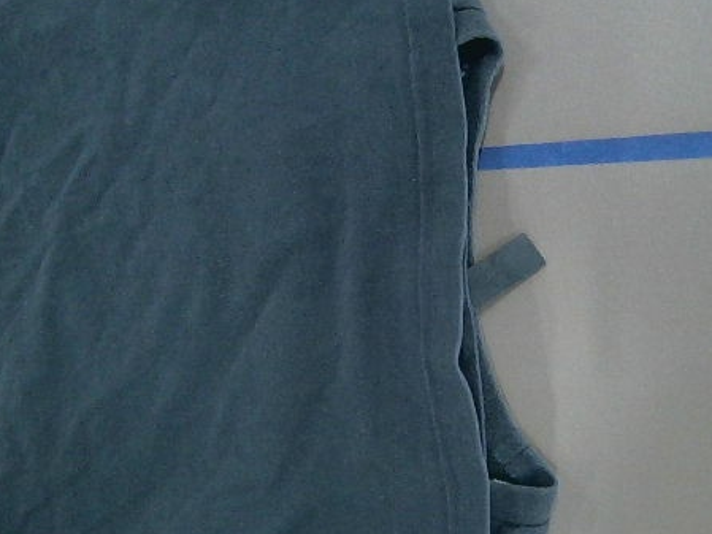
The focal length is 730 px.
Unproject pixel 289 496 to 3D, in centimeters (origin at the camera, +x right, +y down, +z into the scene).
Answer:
(-3.0, 10.3, 32.7)

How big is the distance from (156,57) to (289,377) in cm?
17.5

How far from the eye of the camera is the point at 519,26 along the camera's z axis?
0.983 feet

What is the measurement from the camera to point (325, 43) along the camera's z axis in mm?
332

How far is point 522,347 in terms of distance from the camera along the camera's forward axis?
0.29 metres

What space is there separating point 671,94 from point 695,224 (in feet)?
0.16

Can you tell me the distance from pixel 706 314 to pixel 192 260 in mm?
230

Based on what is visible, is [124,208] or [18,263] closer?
[124,208]

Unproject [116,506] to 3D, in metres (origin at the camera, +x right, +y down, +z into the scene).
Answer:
(-0.121, 0.122, 0.376)

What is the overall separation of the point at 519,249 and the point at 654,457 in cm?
9.5

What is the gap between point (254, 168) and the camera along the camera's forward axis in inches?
13.62

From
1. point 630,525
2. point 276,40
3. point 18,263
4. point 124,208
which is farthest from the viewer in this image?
point 18,263

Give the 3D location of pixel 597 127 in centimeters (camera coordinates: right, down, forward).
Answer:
(9.4, -5.5, 28.4)

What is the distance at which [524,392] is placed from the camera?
29.3 cm

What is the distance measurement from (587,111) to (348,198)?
0.347 feet

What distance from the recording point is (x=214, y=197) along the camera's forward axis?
0.35 m

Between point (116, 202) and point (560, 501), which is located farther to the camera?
point (116, 202)

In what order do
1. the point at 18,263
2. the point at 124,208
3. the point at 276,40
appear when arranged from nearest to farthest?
the point at 276,40, the point at 124,208, the point at 18,263

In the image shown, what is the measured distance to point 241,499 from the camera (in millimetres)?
335

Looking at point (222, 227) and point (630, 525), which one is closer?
point (630, 525)

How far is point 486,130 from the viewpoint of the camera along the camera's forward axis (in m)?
0.30

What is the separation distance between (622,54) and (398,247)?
11.6 centimetres

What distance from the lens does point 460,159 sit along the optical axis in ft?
0.98
